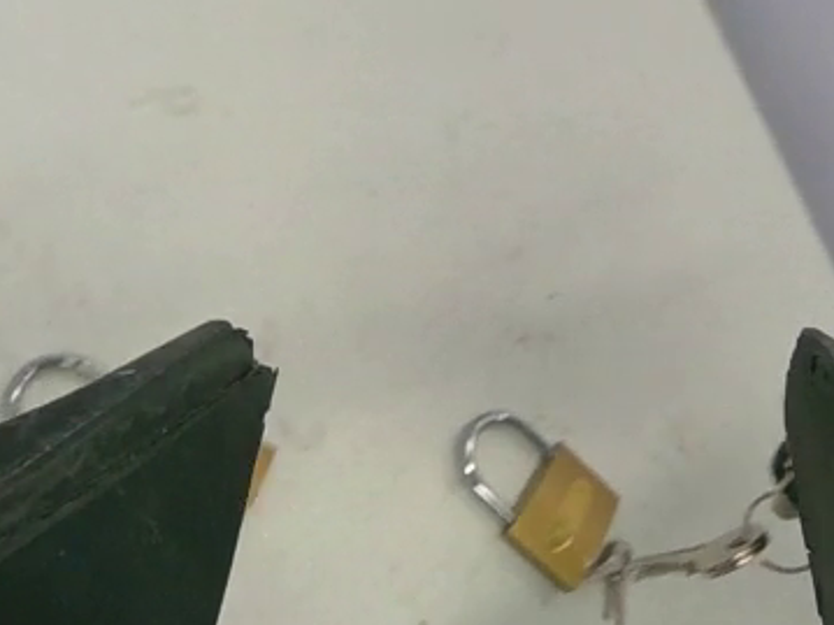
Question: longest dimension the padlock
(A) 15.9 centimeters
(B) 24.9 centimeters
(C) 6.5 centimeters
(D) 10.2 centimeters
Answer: (D) 10.2 centimeters

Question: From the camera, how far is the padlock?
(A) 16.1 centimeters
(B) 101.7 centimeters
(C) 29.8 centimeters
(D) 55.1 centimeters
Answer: (D) 55.1 centimeters

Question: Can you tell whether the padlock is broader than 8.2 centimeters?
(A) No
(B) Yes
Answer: (A) No

